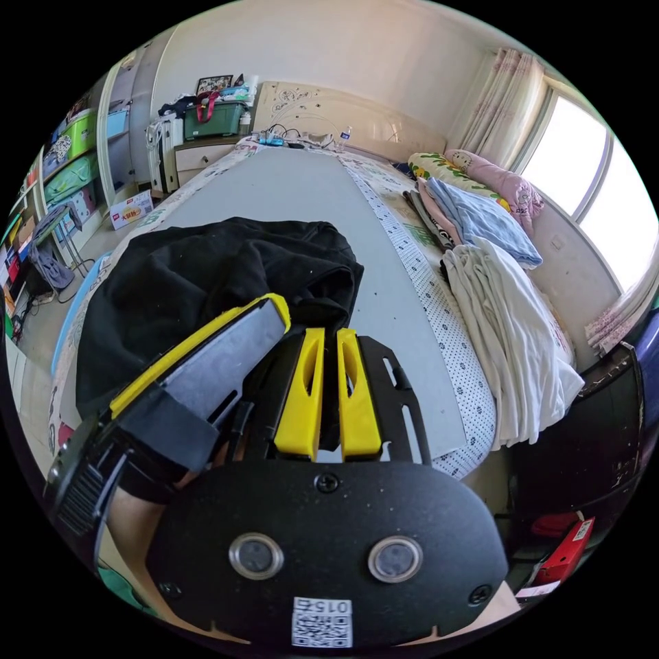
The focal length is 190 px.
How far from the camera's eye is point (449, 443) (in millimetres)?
231

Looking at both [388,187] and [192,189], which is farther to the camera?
[388,187]

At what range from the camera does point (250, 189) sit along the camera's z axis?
506mm

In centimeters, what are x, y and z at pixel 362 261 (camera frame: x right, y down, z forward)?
(6.7, -16.0, 39.9)

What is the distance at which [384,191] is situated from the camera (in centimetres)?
84.8

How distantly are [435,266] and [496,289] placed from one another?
0.20 metres

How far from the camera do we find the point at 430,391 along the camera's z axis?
0.27 meters

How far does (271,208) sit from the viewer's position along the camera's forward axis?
449 millimetres

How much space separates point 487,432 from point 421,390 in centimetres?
18.3

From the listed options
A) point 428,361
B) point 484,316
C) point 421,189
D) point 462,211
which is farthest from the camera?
point 421,189

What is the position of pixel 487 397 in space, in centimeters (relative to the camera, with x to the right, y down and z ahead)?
(31.5, 12.5, 30.4)

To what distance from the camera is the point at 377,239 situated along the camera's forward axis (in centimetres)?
48.3

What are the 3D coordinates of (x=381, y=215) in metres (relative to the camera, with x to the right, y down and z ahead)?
(0.179, -0.437, 0.613)

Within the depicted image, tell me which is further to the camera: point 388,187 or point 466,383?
point 388,187

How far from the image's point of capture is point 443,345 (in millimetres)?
337

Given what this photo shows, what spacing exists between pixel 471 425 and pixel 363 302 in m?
0.29

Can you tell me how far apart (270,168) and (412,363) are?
3.321 ft

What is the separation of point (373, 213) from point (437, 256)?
0.882ft

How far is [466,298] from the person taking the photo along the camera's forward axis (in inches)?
16.96

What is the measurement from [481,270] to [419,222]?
1.394 ft

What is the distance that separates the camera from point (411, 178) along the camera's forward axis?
4.897 ft

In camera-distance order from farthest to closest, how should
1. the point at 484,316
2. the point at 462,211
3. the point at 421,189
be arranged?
the point at 421,189
the point at 462,211
the point at 484,316

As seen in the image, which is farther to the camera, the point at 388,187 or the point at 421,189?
the point at 388,187
